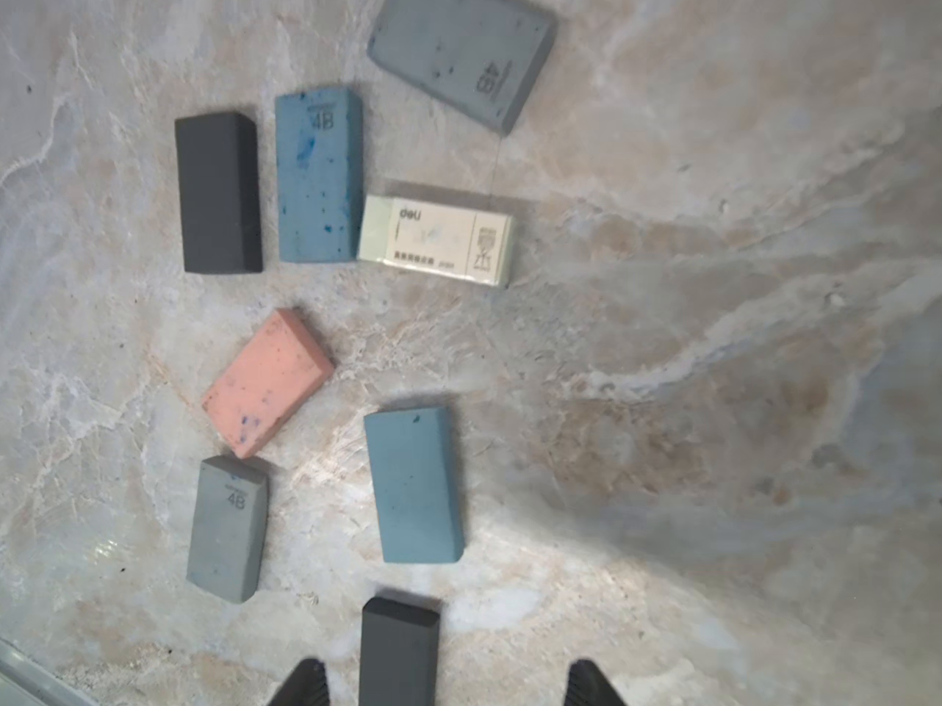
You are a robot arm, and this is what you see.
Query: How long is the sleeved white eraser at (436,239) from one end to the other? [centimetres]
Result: 4.4 cm
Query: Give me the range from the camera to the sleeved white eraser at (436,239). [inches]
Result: 5.3 in
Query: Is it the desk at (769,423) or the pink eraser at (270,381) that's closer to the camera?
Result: the desk
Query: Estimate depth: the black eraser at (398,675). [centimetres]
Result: 16.1 cm
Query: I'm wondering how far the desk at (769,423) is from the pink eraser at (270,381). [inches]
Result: 5.7 in
